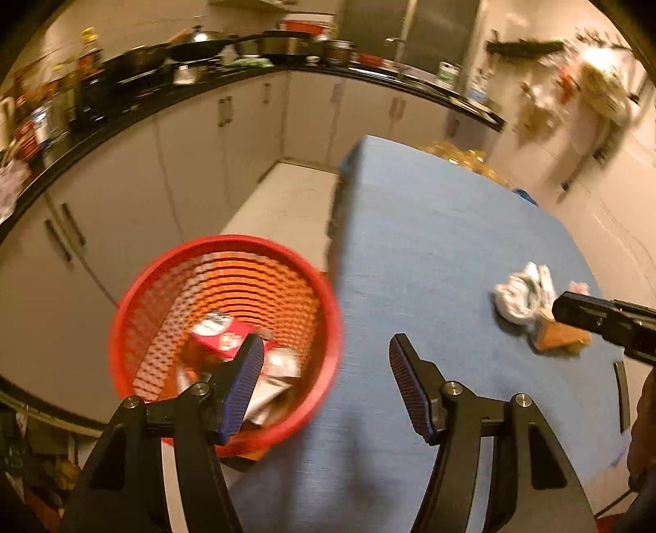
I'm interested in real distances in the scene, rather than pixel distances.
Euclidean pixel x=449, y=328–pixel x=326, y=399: 14 centimeters
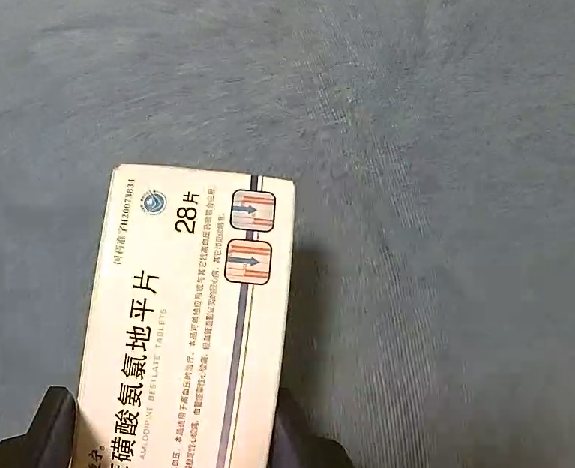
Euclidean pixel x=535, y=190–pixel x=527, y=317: 5 centimeters
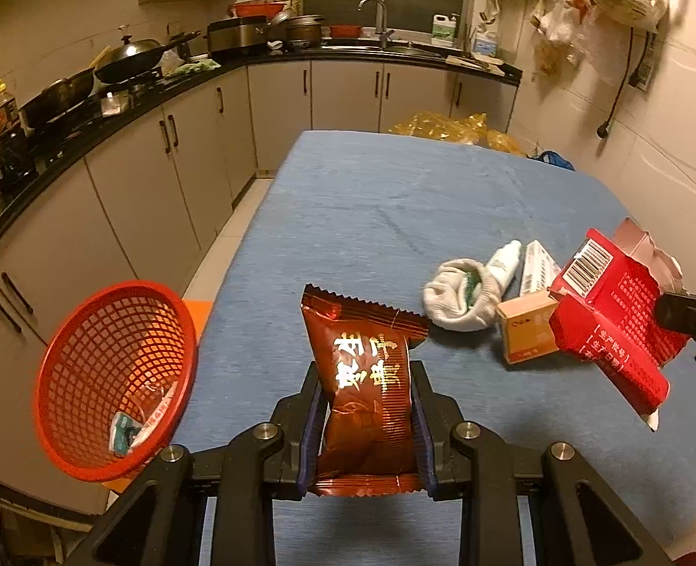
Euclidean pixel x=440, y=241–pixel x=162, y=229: 103 centimeters
